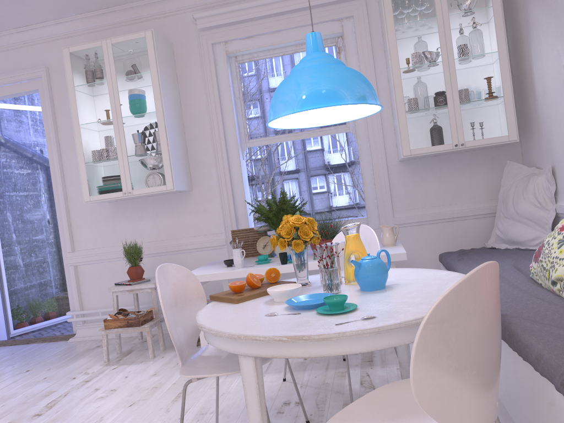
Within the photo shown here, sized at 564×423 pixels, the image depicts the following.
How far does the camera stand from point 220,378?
9.94 ft

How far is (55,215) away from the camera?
5.52 meters

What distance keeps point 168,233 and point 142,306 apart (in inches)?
27.3

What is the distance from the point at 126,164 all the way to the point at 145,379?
68.4 inches

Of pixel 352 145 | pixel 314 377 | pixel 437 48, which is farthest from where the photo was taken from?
pixel 352 145

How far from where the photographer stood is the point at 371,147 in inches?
159

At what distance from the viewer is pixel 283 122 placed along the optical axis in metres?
2.55

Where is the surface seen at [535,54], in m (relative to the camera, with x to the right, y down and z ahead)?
(1.71, -1.06, 3.30)

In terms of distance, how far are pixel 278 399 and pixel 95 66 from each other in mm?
3025

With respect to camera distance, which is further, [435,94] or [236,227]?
[236,227]

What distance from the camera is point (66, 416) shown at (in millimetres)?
2739

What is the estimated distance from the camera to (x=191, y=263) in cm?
437

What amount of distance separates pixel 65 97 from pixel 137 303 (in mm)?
2016

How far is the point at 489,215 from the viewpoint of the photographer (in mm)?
3897

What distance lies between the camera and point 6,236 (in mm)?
5066

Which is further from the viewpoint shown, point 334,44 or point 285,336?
point 334,44

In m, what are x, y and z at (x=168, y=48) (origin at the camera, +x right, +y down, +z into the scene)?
(-0.98, -1.40, 4.19)

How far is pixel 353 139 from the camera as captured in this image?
290 inches

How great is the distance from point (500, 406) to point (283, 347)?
1255 mm

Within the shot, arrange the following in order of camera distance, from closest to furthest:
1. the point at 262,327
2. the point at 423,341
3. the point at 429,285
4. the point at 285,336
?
the point at 423,341 < the point at 285,336 < the point at 262,327 < the point at 429,285

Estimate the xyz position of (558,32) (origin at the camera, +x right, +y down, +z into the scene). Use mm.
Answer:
(1637, -1059, 2895)

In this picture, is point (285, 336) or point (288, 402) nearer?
point (285, 336)

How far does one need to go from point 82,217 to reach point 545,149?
3871 millimetres
